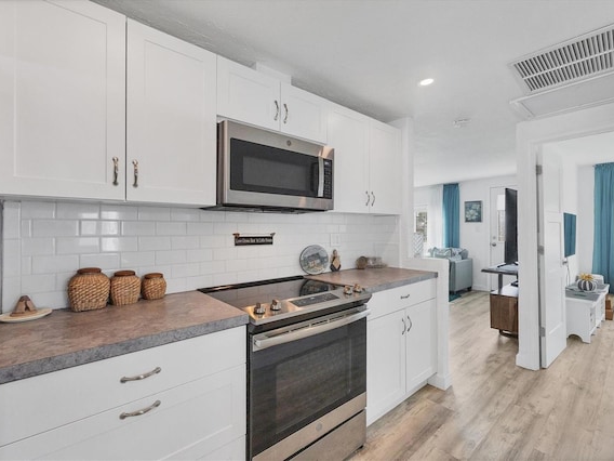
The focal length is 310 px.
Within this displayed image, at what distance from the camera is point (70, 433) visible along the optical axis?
984mm

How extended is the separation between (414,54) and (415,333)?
1.93 metres

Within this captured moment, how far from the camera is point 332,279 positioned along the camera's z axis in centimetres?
227

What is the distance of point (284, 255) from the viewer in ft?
7.67

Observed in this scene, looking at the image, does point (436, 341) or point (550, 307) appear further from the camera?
point (550, 307)

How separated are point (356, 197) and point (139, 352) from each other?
69.5 inches

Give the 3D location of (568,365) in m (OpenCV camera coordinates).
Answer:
(2.60, 1.34, 2.97)

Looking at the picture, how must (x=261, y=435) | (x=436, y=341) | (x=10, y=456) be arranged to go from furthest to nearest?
1. (x=436, y=341)
2. (x=261, y=435)
3. (x=10, y=456)

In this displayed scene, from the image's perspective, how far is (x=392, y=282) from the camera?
2.10 meters

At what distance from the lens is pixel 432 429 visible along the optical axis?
203 cm

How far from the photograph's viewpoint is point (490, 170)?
5.63 meters

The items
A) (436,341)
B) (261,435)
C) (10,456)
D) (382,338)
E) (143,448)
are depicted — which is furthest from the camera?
(436,341)

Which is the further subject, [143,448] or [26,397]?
[143,448]

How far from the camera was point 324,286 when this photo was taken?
6.76 feet

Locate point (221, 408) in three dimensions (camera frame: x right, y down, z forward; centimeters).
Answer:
(-36, 75, 130)

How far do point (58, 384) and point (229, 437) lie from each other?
0.70 m

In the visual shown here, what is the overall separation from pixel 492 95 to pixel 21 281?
10.5 feet

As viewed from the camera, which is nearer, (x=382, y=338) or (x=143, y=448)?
(x=143, y=448)

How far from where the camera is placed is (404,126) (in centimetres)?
282

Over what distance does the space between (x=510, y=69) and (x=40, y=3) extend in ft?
8.23

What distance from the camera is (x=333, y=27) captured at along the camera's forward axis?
5.30 feet

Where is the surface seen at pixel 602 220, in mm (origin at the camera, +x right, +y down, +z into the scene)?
(4919, -170, 4949)

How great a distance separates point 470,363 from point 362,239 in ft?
5.51
